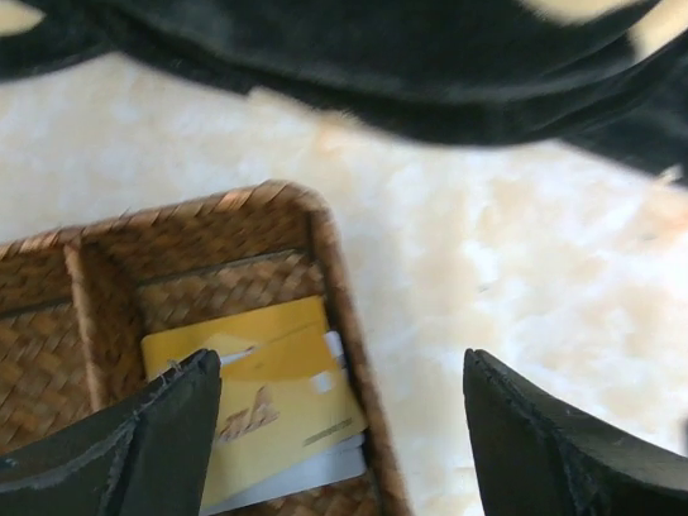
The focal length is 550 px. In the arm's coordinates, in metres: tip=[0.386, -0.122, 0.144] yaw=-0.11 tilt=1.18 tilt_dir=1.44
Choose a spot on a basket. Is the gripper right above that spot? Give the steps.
Basket: pixel (213, 224)
Where the gripper would land: (327, 405)
Error right in the image ~ -0.049 m
Error up in the image ~ 0.067 m
Image right, in the arm's axes = (cos(yaw), sin(yaw)) = (cos(-0.11), sin(-0.11)) = (0.994, -0.110)
Image up, in the arm's axes = (-sin(yaw), cos(yaw)) = (0.110, 0.994)
Move = error right * image right + error up * image up = -0.049 * (0.994, -0.110) + 0.067 * (0.110, 0.994) = (-0.041, 0.072) m
New position = tip + move = (0.386, -0.122) + (-0.041, 0.072) = (0.345, -0.050) m
Length of the move = sqrt((-0.041)**2 + 0.072**2) = 0.083 m
Lined up (within 0.02 m)? 0.083 >= 0.02, so no
